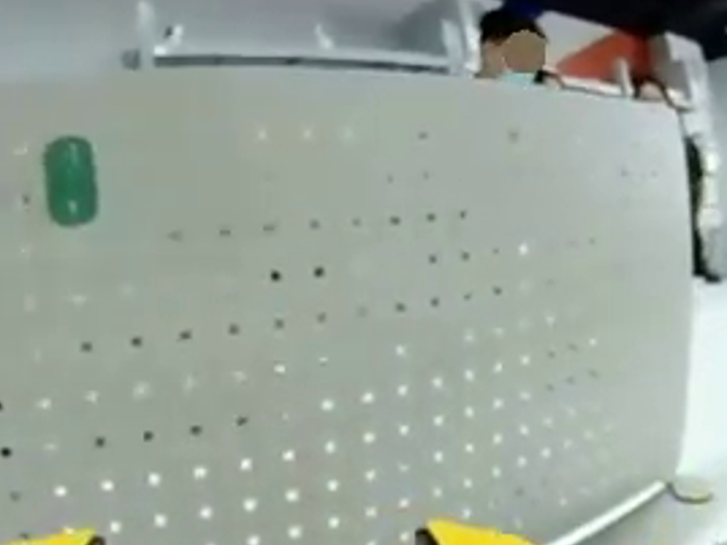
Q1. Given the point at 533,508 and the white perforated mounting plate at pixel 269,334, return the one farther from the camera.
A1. The point at 533,508

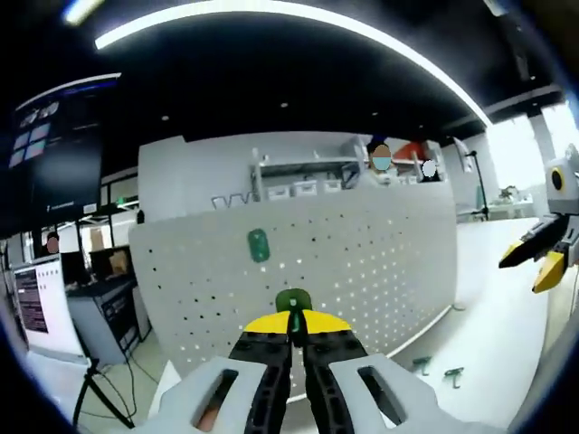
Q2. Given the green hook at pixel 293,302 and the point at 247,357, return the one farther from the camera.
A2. The green hook at pixel 293,302

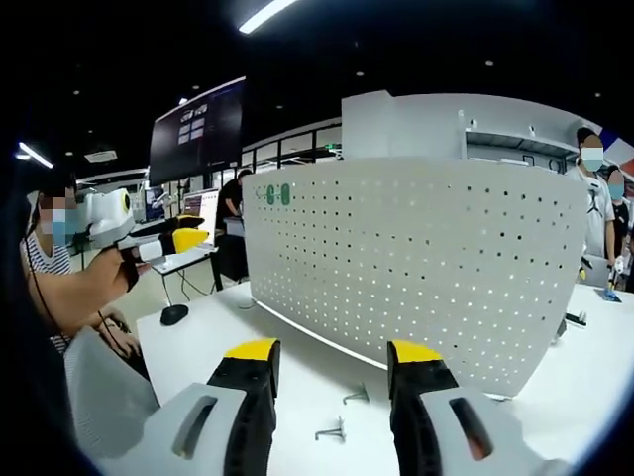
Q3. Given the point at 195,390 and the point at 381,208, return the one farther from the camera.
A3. The point at 381,208

